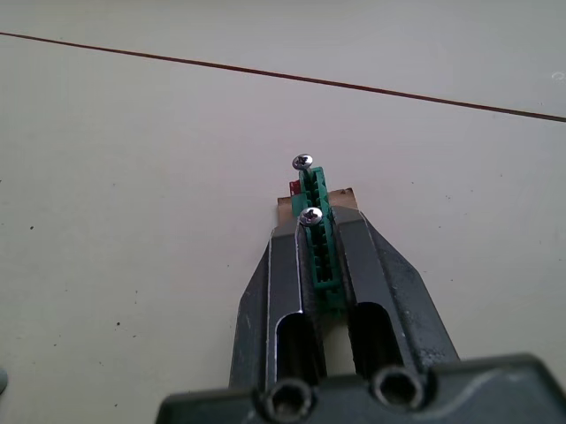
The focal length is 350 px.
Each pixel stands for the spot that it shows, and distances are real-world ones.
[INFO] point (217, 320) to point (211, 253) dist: 22 mm
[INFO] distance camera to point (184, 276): 106 mm
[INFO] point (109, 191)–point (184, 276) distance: 49 mm
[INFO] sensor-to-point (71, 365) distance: 95 mm
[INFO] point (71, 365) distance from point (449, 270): 110 mm
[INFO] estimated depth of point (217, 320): 98 mm
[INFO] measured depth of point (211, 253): 110 mm
